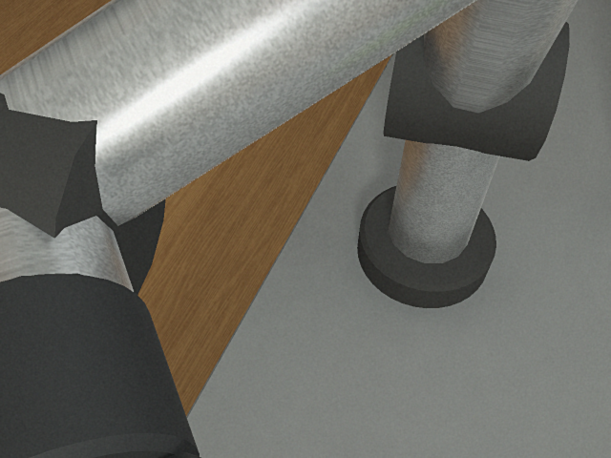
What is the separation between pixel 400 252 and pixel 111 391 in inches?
15.41

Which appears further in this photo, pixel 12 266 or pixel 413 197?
pixel 413 197

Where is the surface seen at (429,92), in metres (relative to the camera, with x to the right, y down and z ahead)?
(0.073, -0.081, 0.374)

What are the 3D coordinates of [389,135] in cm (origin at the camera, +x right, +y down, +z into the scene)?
(5.6, -6.2, 42.0)

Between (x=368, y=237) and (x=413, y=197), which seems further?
(x=368, y=237)

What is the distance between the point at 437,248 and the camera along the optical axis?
1.650ft

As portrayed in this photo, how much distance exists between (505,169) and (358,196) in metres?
0.153

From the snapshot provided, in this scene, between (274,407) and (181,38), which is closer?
(181,38)

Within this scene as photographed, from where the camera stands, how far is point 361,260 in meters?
0.549

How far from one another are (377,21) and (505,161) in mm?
467

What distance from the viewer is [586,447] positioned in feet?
1.527

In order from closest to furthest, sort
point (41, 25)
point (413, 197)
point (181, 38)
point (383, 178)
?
point (181, 38)
point (413, 197)
point (383, 178)
point (41, 25)

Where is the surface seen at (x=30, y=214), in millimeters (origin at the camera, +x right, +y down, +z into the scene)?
(-82, -4, 188)

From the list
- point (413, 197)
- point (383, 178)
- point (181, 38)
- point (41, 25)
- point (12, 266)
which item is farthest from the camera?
point (41, 25)

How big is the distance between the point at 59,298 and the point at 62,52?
3.38 inches

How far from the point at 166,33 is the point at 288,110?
48mm

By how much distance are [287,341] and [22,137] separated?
1.145 ft

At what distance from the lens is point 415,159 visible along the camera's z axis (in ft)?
1.454

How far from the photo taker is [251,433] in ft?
1.539

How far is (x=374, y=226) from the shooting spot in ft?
1.778

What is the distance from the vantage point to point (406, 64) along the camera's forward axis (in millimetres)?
372

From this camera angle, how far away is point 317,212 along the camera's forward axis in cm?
59.6

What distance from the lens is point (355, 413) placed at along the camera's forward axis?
479 mm
